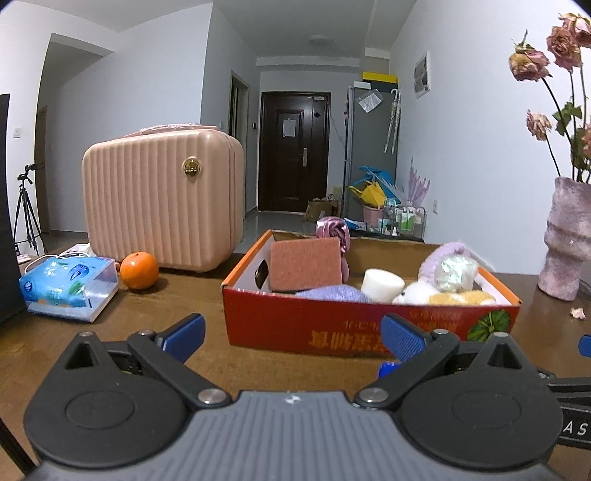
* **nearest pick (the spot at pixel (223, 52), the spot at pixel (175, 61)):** spot at pixel (175, 61)
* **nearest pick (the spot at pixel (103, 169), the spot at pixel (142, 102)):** spot at pixel (103, 169)
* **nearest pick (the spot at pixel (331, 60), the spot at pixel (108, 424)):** spot at pixel (108, 424)
